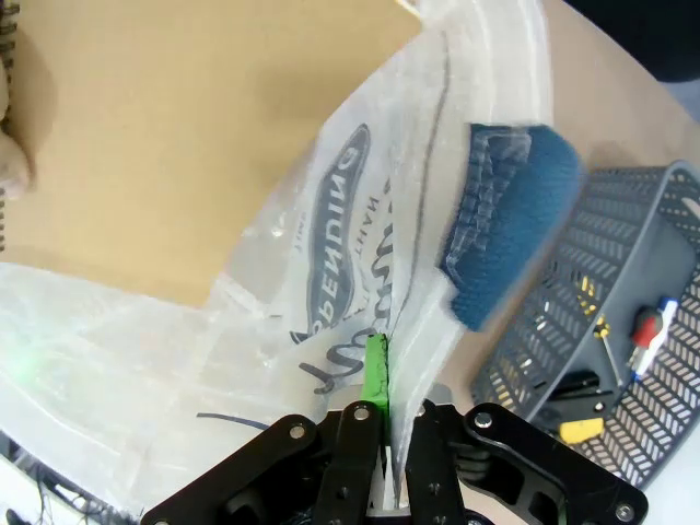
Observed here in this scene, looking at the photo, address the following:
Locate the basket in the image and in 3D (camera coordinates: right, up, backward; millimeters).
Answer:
(611, 231), at (210, 32, -270)

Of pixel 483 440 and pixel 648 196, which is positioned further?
pixel 648 196

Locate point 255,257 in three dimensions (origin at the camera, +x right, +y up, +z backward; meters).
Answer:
(-0.086, 0.012, -0.349)

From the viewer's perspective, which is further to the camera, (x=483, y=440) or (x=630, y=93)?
(x=630, y=93)

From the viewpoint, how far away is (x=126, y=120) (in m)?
0.336

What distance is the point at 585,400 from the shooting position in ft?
1.295

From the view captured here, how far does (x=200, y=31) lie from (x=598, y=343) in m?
0.535

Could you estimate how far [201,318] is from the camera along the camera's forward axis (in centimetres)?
36.7

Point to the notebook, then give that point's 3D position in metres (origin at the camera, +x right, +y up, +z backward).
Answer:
(186, 132), at (-0.156, 0.131, -0.340)

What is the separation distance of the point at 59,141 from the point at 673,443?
2.448 feet

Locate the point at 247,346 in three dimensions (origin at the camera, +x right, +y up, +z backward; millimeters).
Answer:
(-97, -71, -358)

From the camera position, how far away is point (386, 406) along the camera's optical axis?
108 mm

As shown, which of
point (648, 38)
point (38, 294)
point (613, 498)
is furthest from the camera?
point (38, 294)

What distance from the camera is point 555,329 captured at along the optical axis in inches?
11.68

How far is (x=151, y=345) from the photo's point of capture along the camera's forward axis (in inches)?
14.64

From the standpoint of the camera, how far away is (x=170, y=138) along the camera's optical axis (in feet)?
1.120

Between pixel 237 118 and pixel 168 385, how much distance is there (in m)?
0.276

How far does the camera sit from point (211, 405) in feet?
1.231

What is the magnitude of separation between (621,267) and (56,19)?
2.029 feet
